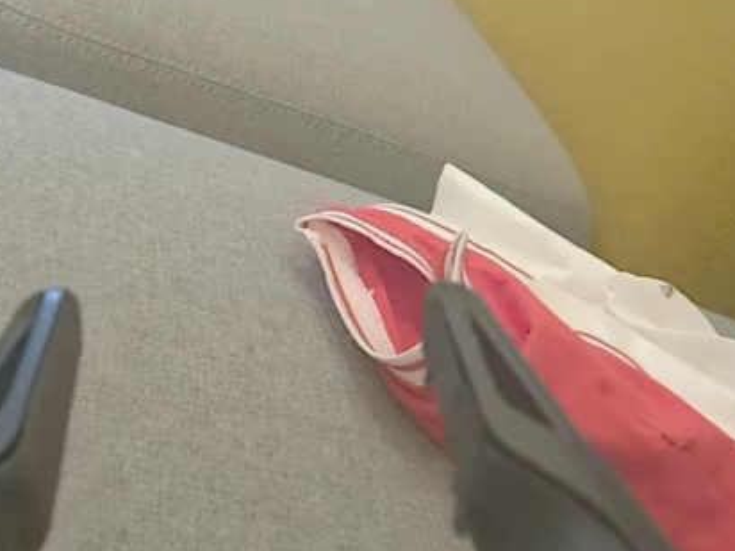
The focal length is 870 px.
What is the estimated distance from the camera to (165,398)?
242 mm

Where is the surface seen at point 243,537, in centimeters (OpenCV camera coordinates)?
(-3.2, 6.6, 22.0)

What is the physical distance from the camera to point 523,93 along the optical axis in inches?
33.25

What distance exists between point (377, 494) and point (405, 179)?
0.393m

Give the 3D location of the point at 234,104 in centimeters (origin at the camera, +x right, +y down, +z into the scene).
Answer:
(-8.7, -11.2, 56.1)

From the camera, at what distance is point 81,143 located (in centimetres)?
34.1

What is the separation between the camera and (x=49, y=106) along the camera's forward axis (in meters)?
0.362

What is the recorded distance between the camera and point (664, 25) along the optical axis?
2.575 ft

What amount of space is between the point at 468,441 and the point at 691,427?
22.2 centimetres

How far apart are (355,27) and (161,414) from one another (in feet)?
1.632

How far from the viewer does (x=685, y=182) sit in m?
0.723

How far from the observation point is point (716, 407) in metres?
0.342

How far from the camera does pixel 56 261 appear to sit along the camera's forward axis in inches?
10.45

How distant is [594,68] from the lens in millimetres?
845

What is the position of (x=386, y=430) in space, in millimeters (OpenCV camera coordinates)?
(5, 49, 280)

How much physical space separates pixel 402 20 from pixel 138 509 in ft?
2.031

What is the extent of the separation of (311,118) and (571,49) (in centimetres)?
39.4

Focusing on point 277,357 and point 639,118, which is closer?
point 277,357

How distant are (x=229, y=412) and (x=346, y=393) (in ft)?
0.156
